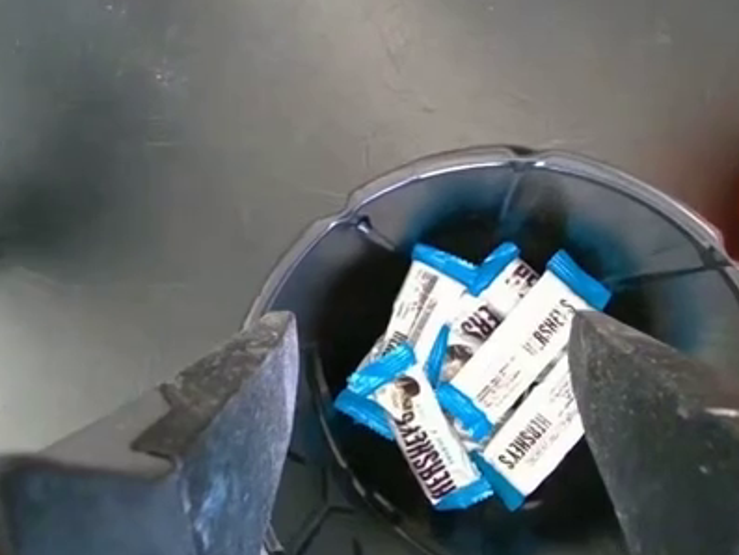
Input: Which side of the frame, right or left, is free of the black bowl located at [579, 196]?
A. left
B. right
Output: A. left
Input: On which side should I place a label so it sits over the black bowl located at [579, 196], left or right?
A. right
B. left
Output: A. right
